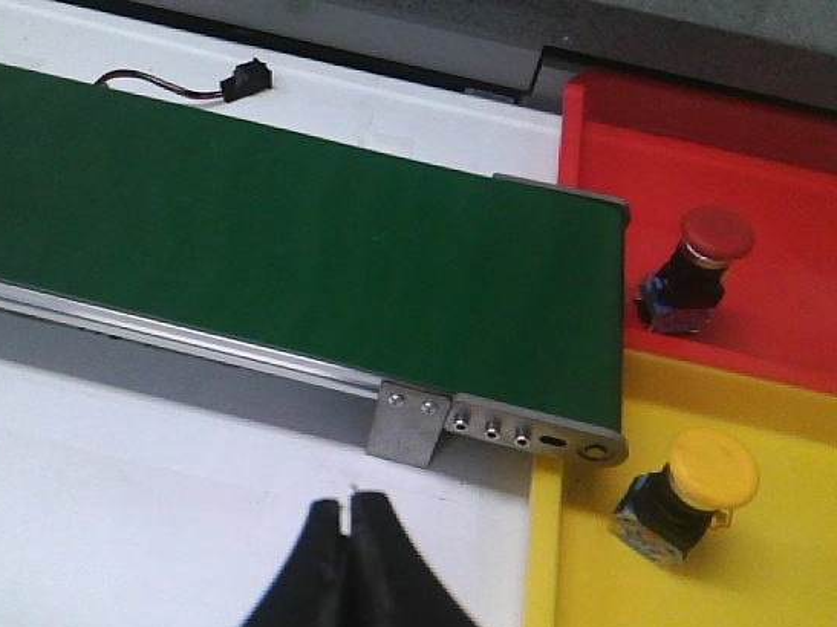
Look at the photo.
Query: If this photo were cropped to just its left half, would most of the yellow button @ (712, 470) survive the crop?
Result: no
Query: If the robot grabbed at the view's centre and missed the red tray @ (672, 149), which way should the next attempt move, right or left?
Result: right
